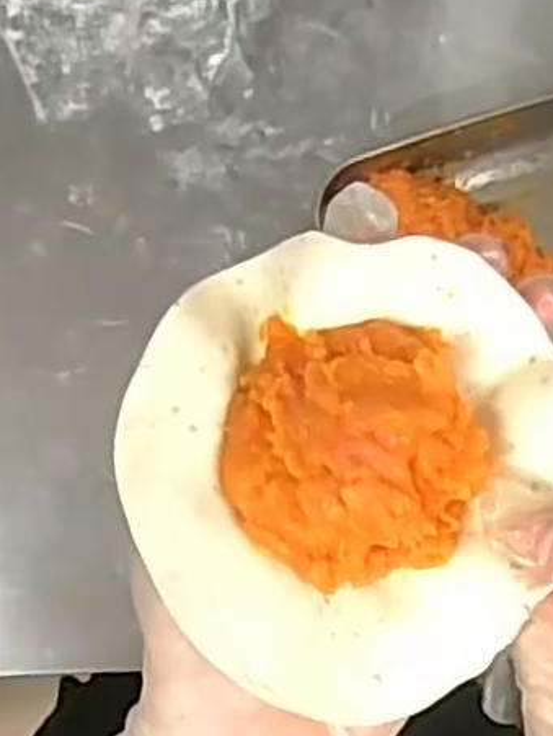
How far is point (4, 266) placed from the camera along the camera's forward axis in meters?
0.59

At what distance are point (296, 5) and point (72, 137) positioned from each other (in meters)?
0.15

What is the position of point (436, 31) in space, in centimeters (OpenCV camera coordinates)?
(9.0, -19.1, 61.8)

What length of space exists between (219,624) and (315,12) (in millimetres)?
442

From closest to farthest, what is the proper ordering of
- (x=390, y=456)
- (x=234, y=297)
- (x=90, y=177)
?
(x=390, y=456)
(x=234, y=297)
(x=90, y=177)

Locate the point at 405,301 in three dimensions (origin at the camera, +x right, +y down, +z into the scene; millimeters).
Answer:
(33, -17, 280)

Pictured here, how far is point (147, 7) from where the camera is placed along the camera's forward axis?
24.12 inches

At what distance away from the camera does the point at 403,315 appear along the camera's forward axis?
0.924ft

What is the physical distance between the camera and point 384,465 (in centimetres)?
25.9

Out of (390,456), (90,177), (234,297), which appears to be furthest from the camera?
(90,177)

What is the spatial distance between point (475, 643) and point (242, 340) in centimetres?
10.1

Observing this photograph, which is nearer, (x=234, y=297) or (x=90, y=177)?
(x=234, y=297)

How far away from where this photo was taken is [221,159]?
1.984 feet

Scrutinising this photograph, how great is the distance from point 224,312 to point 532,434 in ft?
0.29

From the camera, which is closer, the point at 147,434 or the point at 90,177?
the point at 147,434

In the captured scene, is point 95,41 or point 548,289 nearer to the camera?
point 548,289

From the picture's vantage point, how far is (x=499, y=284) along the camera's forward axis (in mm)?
276

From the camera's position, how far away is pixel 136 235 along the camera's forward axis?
59.4cm

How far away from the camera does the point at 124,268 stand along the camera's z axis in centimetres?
59.3

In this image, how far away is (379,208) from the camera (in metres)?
0.28

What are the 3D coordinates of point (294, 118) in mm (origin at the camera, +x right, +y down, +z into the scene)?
(10, -141, 609)

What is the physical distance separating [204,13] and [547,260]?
238 millimetres
